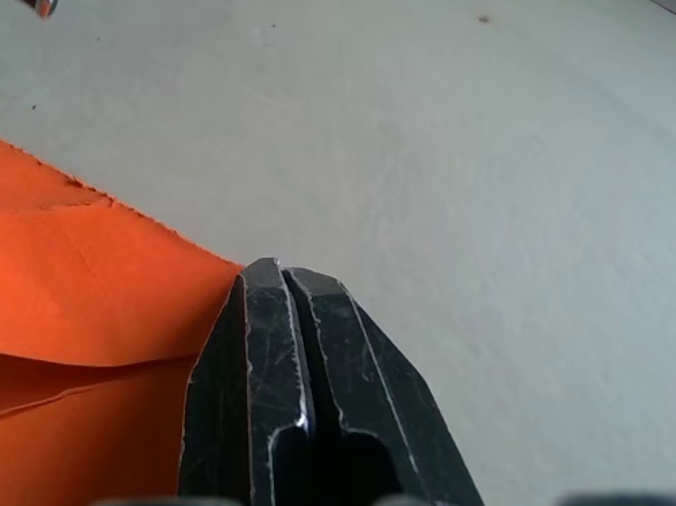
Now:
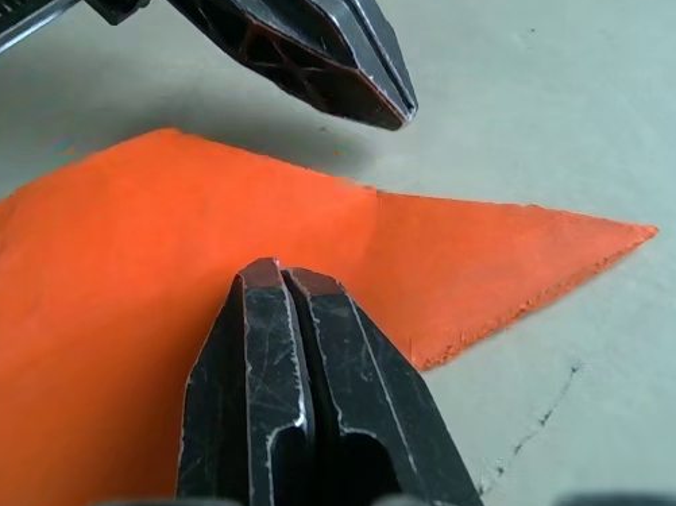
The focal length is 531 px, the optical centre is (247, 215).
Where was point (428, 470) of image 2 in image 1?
on the gripper
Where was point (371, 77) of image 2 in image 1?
moved
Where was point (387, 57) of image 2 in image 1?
moved
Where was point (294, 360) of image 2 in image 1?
on the gripper
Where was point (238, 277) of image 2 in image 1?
on the gripper
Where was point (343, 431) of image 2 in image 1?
on the gripper
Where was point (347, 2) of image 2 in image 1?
moved
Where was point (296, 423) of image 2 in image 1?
on the gripper
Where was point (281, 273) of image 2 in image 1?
on the gripper
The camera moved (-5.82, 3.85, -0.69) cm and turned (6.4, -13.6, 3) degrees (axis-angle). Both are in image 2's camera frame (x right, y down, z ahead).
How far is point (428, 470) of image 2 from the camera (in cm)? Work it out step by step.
Match in image 1: it moves with the camera, so can't triangulate
Estimated depth ≈ 5.7 cm
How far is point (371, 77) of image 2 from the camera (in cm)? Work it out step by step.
Match in image 1: it moved, so can't triangulate
Estimated depth ≈ 11.0 cm
